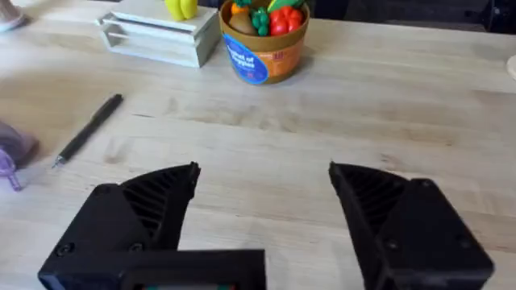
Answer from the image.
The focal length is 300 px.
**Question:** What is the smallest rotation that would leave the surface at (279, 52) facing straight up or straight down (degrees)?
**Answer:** 84°

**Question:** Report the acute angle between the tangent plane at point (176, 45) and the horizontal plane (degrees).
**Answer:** 85°

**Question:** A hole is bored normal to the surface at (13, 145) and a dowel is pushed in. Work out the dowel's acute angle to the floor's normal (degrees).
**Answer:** 89°

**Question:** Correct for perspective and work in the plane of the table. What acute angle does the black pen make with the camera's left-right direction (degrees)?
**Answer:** 67°

